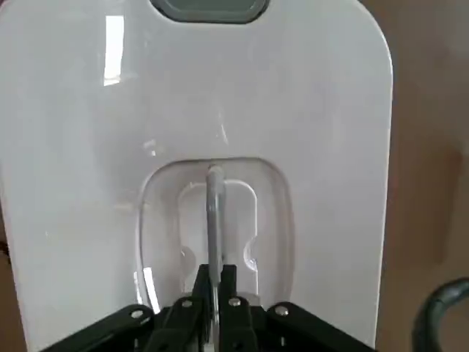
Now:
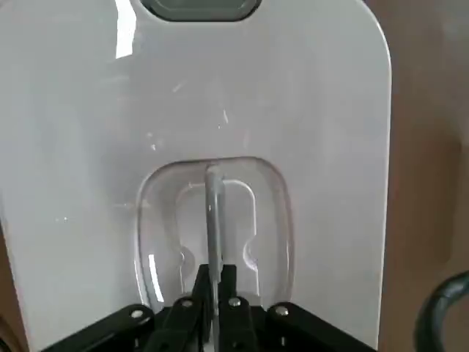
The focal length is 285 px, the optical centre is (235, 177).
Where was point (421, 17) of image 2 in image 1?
[429, 34]
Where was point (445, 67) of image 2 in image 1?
[450, 82]
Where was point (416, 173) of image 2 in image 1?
[417, 180]
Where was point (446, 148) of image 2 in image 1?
[447, 157]
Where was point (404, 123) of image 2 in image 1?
[408, 133]
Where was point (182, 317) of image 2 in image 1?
on the gripper
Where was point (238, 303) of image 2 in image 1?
on the gripper
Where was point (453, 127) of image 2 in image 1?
[455, 138]
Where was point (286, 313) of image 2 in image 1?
on the gripper
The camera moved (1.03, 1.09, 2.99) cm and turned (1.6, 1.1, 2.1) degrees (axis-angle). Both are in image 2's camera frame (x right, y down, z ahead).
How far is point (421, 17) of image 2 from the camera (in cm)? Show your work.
Same point in image 1: (429, 34)
Lens distortion: small
Without the rotation = (429, 34) rotated by (-1.6, -1.1, -2.1) degrees = (413, 39)
Shift in y = 39 - 17 = 22 px
Pixels from centre = 39 - 177 = -138 px
Depth = (focal length * move down - pixels from centre * move ahead) / shift = (285 * 1.09 - (-138) * 2.99) / 22 = (310.65 - (-412.62)) / 22 = 723.27 / 22 = 32.9 cm
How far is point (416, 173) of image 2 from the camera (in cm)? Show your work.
Same point in image 1: (417, 180)
Lens distortion: small
Without the rotation = (417, 180) rotated by (-1.6, -1.1, -2.1) degrees = (410, 181)
Shift in y = 181 - 173 = 8 px, too small to triangulate
Estimated depth ~ 37.2 cm
